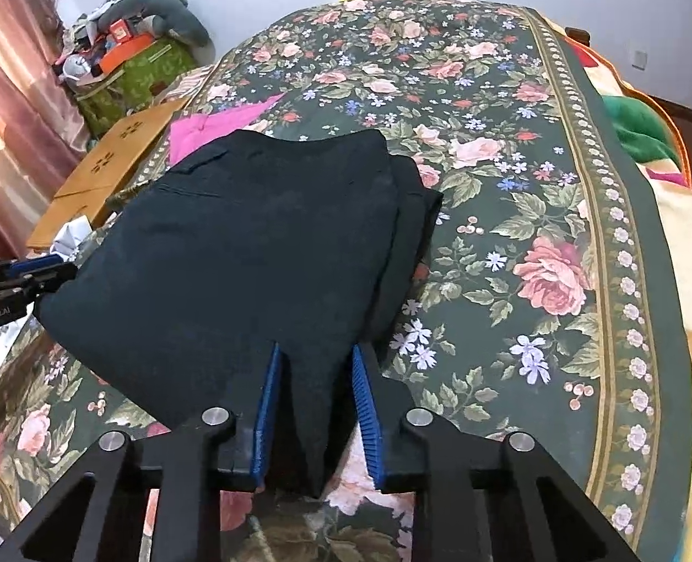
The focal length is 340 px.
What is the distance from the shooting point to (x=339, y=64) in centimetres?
55.3

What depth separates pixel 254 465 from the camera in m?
0.063

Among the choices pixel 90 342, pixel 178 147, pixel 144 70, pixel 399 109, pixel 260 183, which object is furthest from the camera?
pixel 144 70

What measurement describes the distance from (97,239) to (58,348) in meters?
0.328

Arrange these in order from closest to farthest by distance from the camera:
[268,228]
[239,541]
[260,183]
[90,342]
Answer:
[239,541], [90,342], [268,228], [260,183]

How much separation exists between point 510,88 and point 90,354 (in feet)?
1.576

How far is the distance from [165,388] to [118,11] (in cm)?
184.8

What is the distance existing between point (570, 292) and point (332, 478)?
0.157m

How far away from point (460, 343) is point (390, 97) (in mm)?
315

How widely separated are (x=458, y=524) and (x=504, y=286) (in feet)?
0.520

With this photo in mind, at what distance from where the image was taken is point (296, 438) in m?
0.105

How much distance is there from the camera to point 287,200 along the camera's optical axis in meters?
0.200

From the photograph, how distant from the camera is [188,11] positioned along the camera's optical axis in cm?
113.1

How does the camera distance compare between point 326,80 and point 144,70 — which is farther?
point 144,70

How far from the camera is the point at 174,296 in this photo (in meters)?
0.144

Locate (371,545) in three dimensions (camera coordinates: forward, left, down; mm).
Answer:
(89, -11, 89)

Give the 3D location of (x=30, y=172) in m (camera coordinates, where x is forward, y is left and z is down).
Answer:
(1.038, 1.500, -0.518)

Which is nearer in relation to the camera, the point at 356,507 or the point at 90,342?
the point at 356,507

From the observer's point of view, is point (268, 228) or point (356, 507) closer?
point (356, 507)

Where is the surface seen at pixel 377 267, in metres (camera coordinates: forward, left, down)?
(0.162, -0.015, -0.006)

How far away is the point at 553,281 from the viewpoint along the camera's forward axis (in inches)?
6.78

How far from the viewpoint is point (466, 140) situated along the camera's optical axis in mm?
308

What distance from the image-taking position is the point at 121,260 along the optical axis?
6.43 inches
